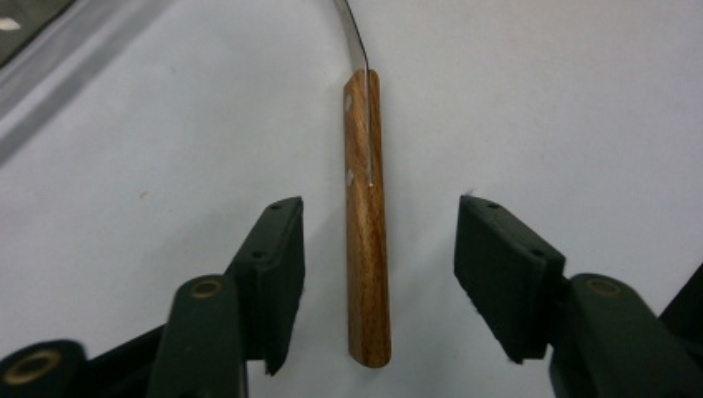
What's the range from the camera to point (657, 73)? about 14.1 centimeters
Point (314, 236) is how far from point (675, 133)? about 14.4 centimeters
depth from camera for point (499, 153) about 13.6 centimeters
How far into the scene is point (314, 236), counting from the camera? about 13.0 centimeters
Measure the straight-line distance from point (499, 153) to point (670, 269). about 7.6 centimeters
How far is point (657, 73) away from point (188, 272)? about 19.4 centimeters
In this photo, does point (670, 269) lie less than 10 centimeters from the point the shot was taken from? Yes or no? no
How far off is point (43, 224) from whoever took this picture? about 12.8 centimeters
